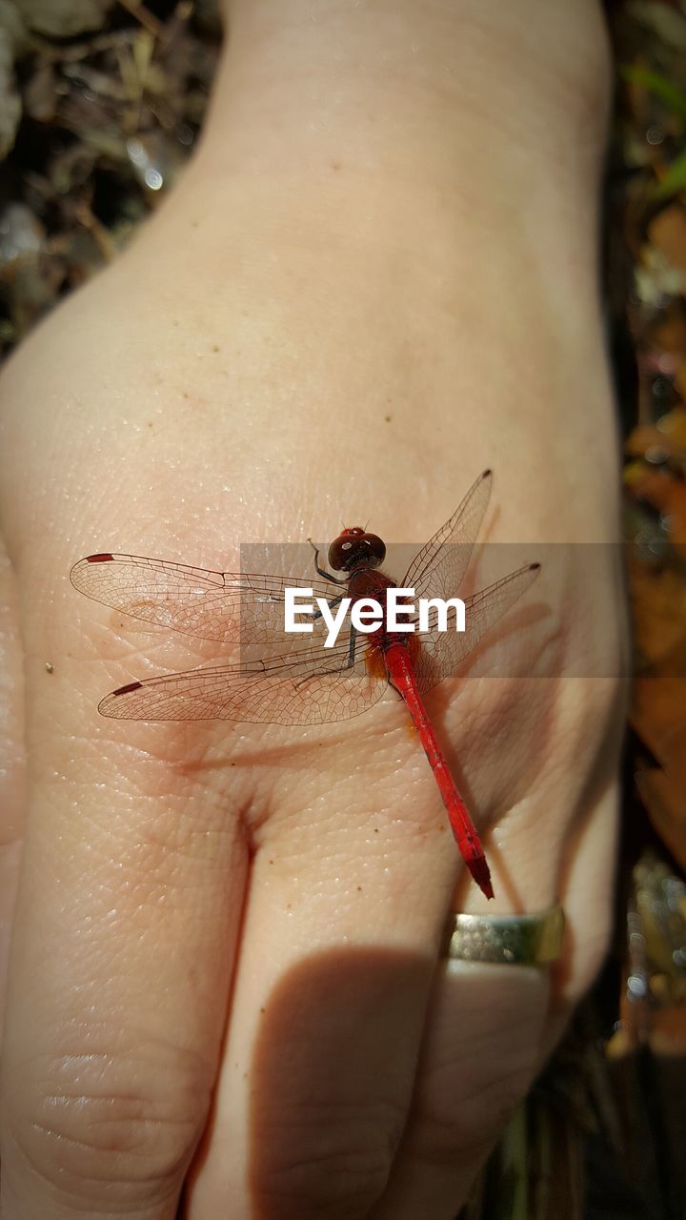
How far off is the red dragonfly from whoever took this picture? Roughly is fine. Say it as you would aloud. -> thirteen centimetres
Check which is bigger: the gold ring or the red dragonfly. -> the red dragonfly
